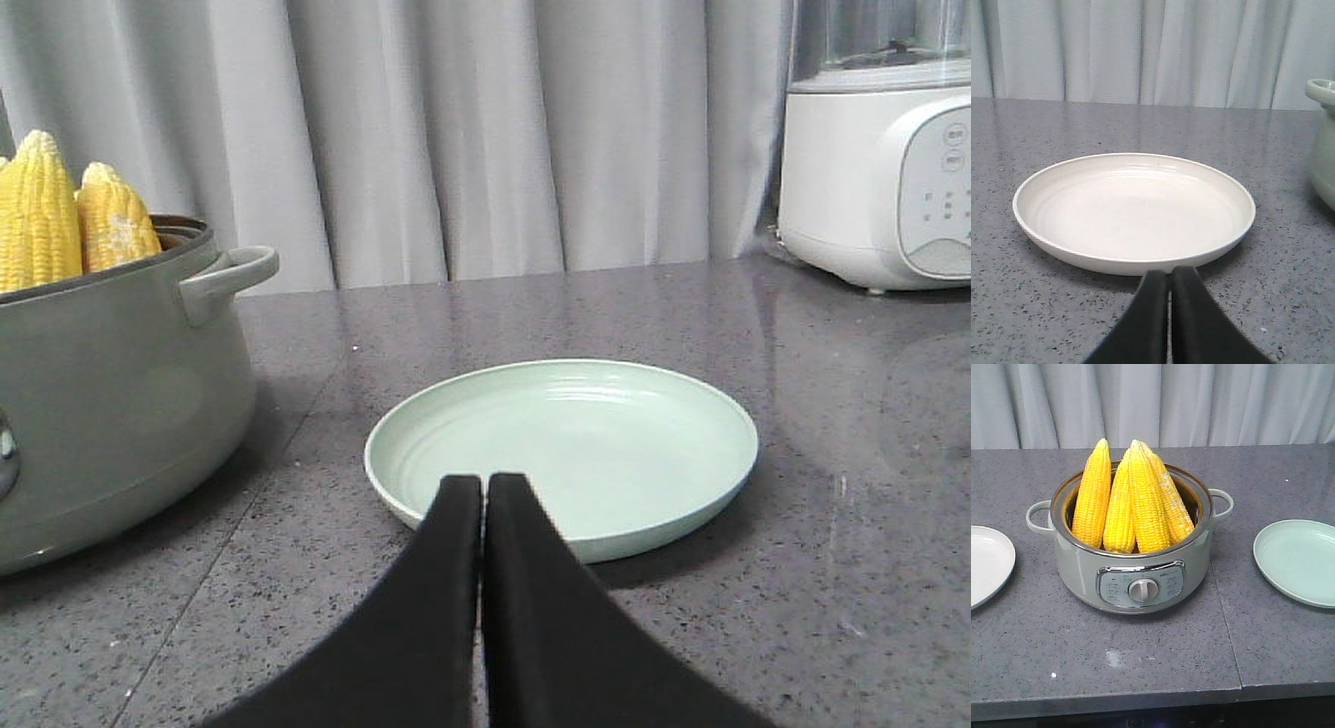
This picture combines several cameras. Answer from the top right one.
* **the white plate at pixel (1134, 209) left or right of hand:** Left
* **fingers to the white plate at pixel (1134, 209) forward along the gripper's axis:** 25cm
